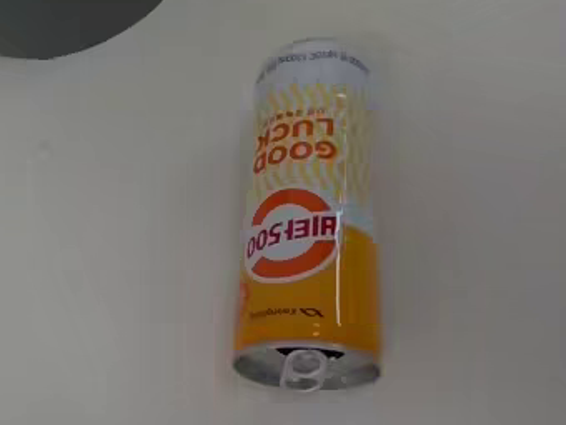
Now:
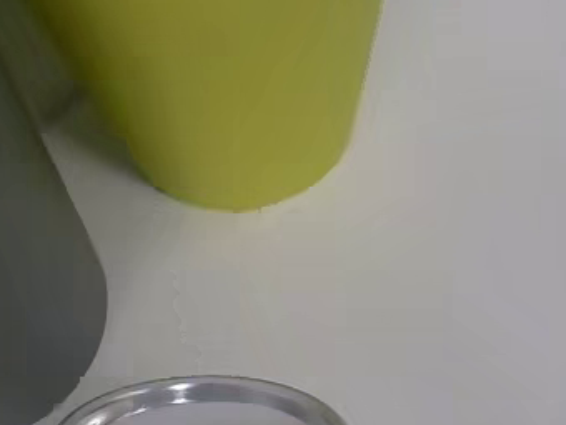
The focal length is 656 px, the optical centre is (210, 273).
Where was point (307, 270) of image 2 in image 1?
out of view
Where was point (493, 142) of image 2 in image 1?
out of view
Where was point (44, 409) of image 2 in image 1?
[140, 5]
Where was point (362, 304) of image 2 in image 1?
out of view
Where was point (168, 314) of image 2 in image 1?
out of view
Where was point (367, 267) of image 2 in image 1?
out of view
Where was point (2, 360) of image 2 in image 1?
out of view
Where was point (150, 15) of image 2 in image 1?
out of view
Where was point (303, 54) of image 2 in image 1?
out of view
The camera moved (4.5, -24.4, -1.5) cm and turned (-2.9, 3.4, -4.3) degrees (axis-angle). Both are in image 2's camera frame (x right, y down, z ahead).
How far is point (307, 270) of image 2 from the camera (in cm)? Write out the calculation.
Match in image 1: out of view, so can't triangulate
Depth ≈ 37.9 cm
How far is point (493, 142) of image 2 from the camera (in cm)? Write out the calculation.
Match in image 1: out of view, so can't triangulate
Depth ≈ 38.6 cm
